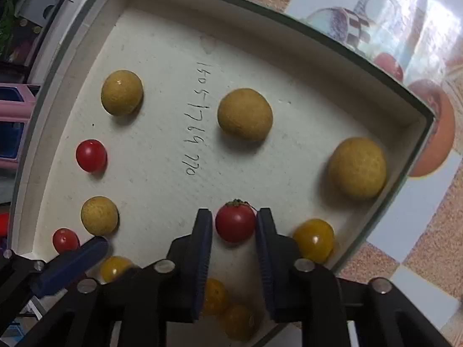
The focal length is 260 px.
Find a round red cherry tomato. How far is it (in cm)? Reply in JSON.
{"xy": [235, 219], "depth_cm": 11.7}
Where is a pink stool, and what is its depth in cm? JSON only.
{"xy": [13, 107], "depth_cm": 81.1}
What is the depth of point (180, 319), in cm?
6.6
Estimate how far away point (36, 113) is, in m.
0.15
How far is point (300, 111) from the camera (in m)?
0.12
